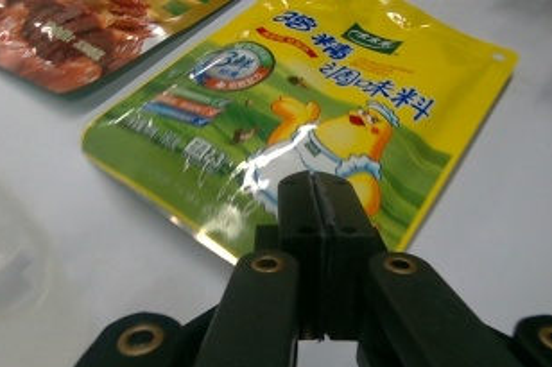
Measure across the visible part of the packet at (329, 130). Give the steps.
True size ≈ 14.5 cm
Edge pixels: (191, 48), (436, 195)
Apparent size = sqrt((436 - 191)^2 + (195 - 48)^2) = 286 px
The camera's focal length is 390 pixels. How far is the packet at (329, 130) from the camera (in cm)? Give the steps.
Distance = focal length * true size / apparent size = 390 * 14.5 / 286 = 19.8 cm
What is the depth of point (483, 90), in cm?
20.4
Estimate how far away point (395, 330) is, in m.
0.063
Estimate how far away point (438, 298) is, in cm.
6.5
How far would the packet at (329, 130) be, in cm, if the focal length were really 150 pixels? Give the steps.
Distance = focal length * true size / apparent size = 150 * 14.5 / 286 = 7.6 cm
